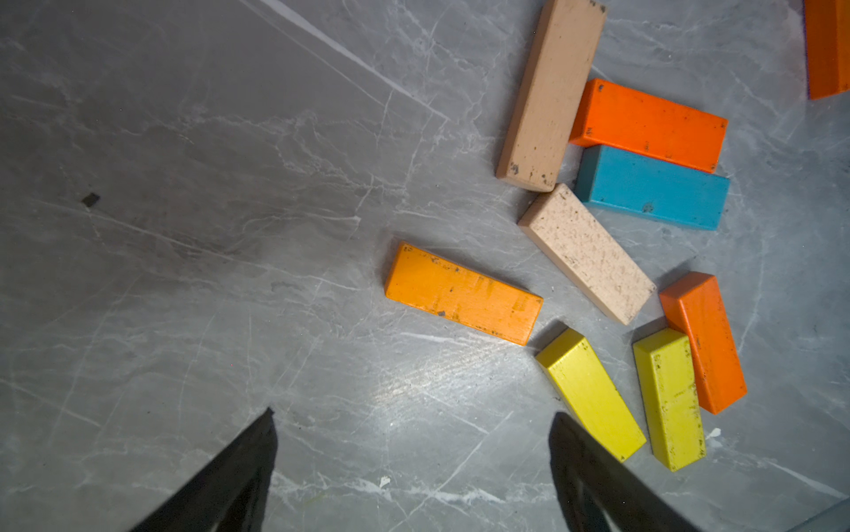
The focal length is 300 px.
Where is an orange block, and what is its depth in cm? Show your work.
Position in the image: (692, 302)
Edges: (684, 276), (727, 406)
Apparent size = sqrt((727 - 684)^2 + (406 - 276)^2) = 137 px
Physical size: about 8.9 cm
Depth = focal length * physical size / apparent size = 300 * 8.9 / 137 = 19.5 cm
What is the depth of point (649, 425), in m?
0.205
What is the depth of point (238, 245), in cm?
15.2
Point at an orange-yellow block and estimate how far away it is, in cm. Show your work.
Position in the image: (429, 283)
Edges: (391, 268), (533, 325)
Apparent size = sqrt((533 - 391)^2 + (325 - 268)^2) = 153 px
Physical size: about 8.6 cm
Depth = focal length * physical size / apparent size = 300 * 8.6 / 153 = 16.9 cm
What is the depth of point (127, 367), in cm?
15.2
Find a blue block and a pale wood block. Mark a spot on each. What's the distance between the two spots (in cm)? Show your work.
Blue block: at (639, 185), depth: about 16.5 cm
Pale wood block: at (559, 222), depth: about 16.2 cm
Difference across the image: about 5.0 cm
Depth difference = 16.5 - 16.2 = 0.3 cm
Distance = sqrt(difference across the image^2 + depth difference^2) = sqrt(5.0^2 + 0.3^2) = 5.0 cm
